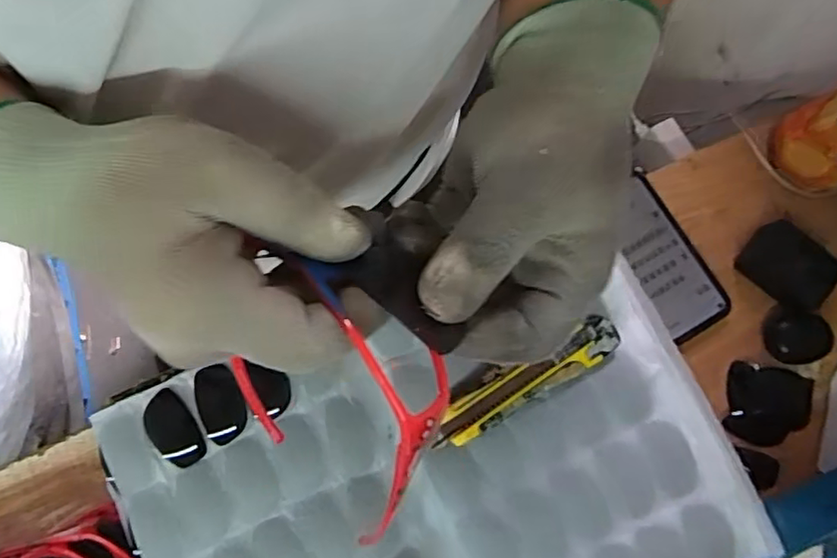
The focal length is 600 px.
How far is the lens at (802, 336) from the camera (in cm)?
56.5
